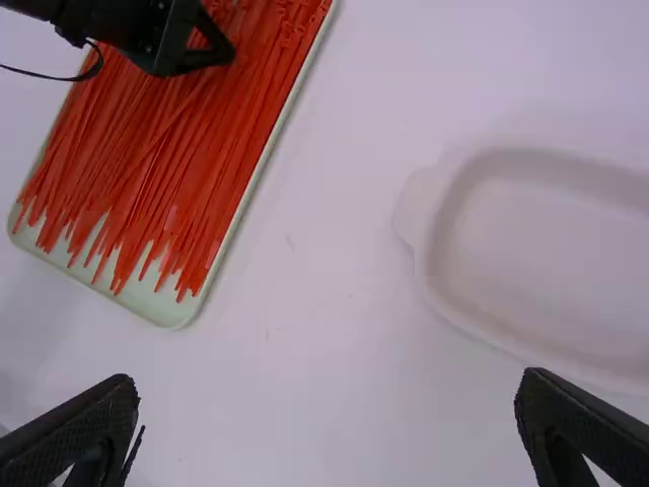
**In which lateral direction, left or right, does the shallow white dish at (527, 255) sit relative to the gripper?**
right

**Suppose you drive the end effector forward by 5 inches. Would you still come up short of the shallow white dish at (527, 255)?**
yes

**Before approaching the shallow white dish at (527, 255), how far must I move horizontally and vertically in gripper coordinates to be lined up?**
right by 6.0 inches; down by 2.5 inches

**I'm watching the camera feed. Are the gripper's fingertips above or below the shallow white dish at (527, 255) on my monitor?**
below

